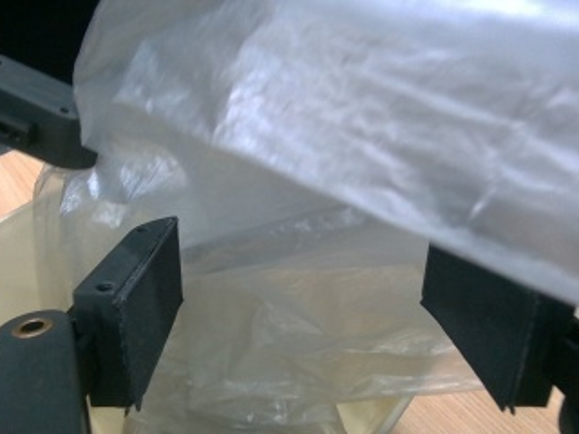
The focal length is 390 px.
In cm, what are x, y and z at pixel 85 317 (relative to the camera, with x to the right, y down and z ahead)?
(-3.2, 1.6, 6.1)

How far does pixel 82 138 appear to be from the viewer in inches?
5.09

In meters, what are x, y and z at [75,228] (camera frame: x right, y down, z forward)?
(-0.082, 0.005, 0.146)

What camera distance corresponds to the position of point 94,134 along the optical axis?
131 millimetres

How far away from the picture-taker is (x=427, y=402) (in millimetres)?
246

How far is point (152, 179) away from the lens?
14.1cm

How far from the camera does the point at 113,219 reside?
0.14 meters

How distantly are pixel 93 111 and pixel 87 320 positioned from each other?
3.50 inches

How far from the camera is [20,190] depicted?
37.4 cm

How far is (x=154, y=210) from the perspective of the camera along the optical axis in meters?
0.14

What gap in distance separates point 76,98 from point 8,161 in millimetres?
363

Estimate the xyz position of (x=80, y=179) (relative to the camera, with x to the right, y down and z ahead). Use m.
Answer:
(-0.077, -0.014, 0.140)

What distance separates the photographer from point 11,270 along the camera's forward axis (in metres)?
0.17

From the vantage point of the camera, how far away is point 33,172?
0.39 meters
